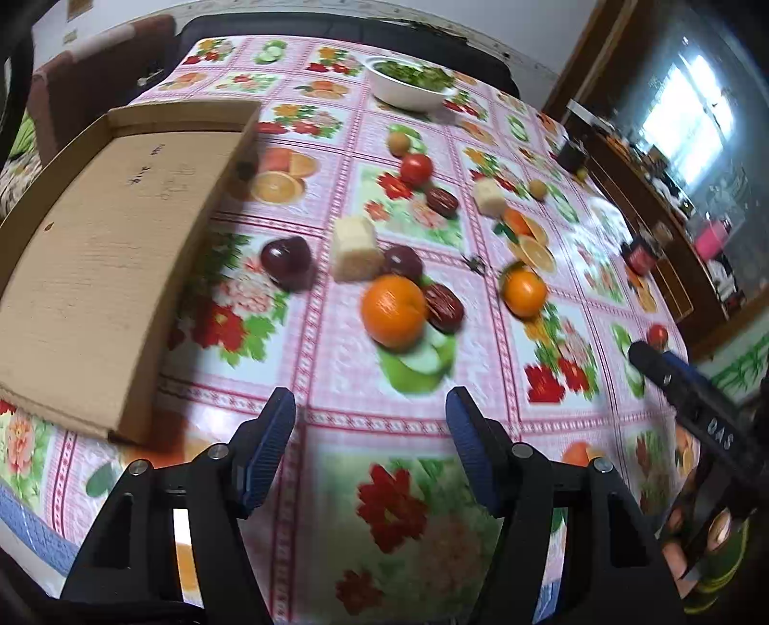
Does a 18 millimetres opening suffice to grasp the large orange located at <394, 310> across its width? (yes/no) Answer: no
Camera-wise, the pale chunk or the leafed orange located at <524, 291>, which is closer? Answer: the pale chunk
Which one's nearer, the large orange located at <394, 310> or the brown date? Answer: the large orange
